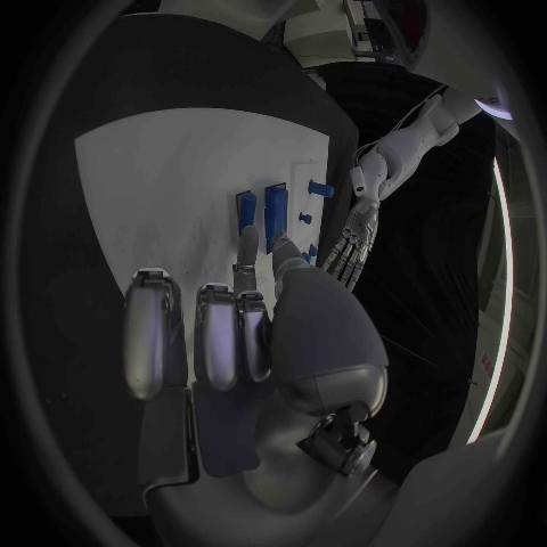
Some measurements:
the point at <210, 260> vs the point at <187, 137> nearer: point at <187, 137>
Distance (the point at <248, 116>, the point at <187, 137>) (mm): 73
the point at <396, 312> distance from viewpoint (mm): 761
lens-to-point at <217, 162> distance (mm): 124
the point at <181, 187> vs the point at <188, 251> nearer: point at <181, 187>
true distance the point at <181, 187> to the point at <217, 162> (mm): 39
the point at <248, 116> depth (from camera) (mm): 132
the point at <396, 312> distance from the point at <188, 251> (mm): 1096
